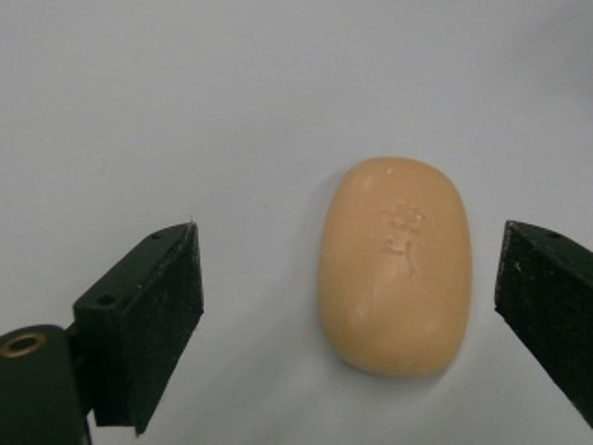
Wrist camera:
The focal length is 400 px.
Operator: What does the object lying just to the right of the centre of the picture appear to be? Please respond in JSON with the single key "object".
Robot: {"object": "bar of soap"}
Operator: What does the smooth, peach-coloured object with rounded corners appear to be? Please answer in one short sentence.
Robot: It appears to be a bar of soap.
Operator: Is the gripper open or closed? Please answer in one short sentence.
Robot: The gripper is open.
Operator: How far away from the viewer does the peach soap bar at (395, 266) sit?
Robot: 14.1 cm.
